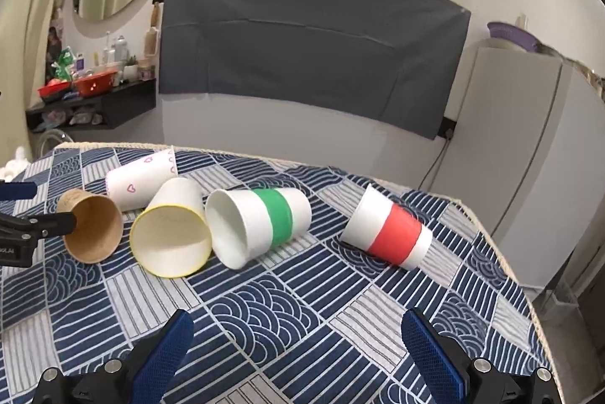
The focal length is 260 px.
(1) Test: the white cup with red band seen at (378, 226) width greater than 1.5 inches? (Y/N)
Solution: Y
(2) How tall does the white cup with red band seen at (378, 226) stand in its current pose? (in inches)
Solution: approx. 2.6 inches
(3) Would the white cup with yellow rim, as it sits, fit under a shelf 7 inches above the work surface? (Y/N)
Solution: Y
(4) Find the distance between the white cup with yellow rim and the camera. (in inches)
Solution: approx. 8.5 inches
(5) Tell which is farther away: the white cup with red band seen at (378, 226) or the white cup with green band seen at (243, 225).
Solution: the white cup with red band
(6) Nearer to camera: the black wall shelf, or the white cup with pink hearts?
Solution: the white cup with pink hearts
